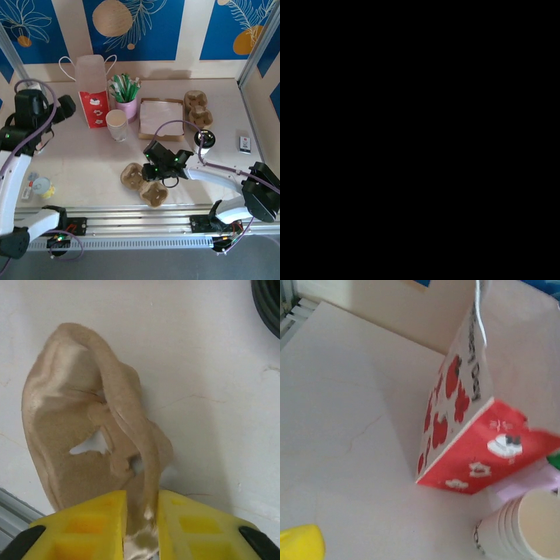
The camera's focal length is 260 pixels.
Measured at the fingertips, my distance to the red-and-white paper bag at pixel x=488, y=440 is 0.21 meters.
